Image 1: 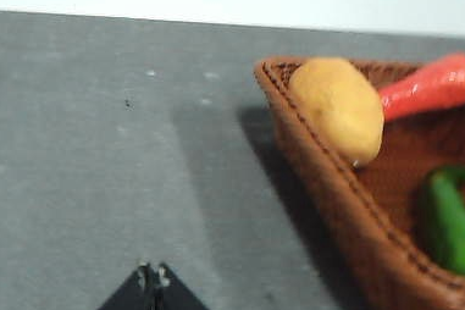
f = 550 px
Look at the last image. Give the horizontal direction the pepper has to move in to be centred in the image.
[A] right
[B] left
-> [B] left
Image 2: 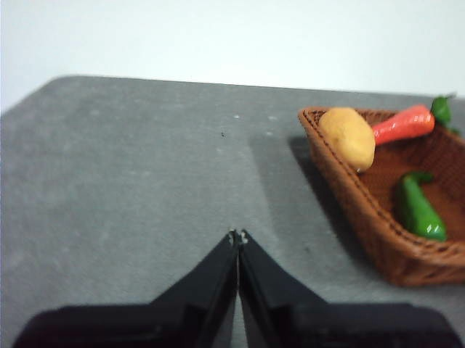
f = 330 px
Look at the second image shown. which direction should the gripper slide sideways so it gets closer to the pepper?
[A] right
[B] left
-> [A] right
